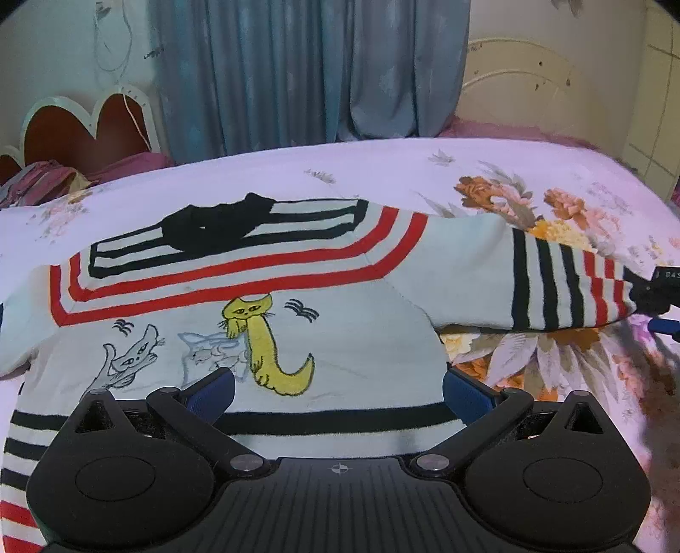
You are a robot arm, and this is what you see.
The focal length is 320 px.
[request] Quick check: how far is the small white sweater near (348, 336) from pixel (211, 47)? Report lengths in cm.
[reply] Straight line: 149.6cm.
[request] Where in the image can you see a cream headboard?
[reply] (522, 85)
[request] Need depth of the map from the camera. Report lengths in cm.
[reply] The camera can't see the map from here.
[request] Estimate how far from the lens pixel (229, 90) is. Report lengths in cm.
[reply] Looks like 120.5cm.
